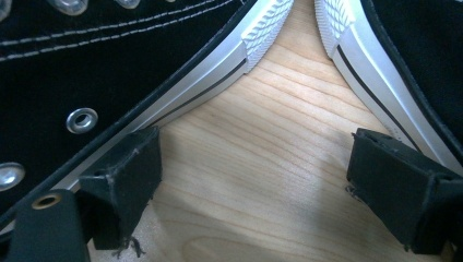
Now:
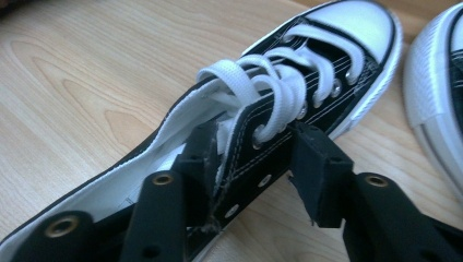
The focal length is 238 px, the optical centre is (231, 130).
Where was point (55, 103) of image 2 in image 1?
out of view
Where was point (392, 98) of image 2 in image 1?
[306, 30]
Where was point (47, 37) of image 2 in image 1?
out of view
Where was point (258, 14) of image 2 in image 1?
out of view
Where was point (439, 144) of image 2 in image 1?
[359, 62]
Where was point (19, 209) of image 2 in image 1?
out of view
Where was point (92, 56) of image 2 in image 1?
out of view
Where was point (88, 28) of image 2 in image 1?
out of view
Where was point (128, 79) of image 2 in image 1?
out of view
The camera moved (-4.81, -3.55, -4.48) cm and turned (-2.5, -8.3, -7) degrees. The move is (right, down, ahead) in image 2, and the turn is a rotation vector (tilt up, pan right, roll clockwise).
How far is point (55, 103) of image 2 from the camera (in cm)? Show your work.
In image 1: out of view, so can't triangulate
Estimated depth ≈ 19.9 cm
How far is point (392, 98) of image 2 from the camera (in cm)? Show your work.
In image 1: (306, 30)
Lens distortion: small
Corrected for the turn = (306, 30) rotated by (2.5, 8.3, 7) degrees = (362, 24)
Shift in y = 24 - 98 = -74 px
Pixels from centre = 24 - 130 = -106 px
Depth = (focal length * move down - pixels from centre * move ahead) / shift = (238 * (-3.55) - (-106) * (-4.48)) / (-74) = (-844.9 - 474.88) / (-74) = -1319.78 / (-74) = 17.8 cm
